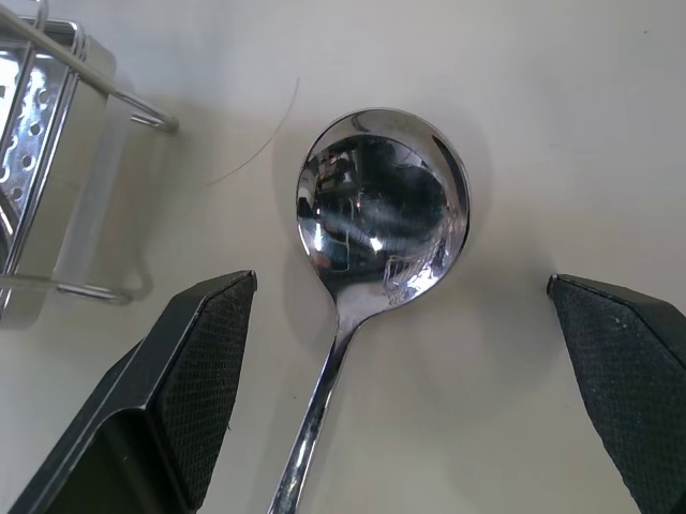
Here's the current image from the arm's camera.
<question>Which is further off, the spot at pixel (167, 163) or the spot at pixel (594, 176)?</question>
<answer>The spot at pixel (167, 163)</answer>
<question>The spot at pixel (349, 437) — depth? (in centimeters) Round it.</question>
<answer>10 cm</answer>
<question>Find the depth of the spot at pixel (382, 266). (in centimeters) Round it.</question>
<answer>10 cm</answer>
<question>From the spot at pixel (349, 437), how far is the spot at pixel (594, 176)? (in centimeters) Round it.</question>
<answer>9 cm</answer>
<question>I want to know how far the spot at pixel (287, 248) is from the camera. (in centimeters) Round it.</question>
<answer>11 cm</answer>
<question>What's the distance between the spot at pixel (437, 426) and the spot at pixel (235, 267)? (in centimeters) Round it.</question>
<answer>7 cm</answer>
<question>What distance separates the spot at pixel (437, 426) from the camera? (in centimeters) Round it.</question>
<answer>10 cm</answer>
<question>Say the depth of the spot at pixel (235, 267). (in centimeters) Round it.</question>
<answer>12 cm</answer>
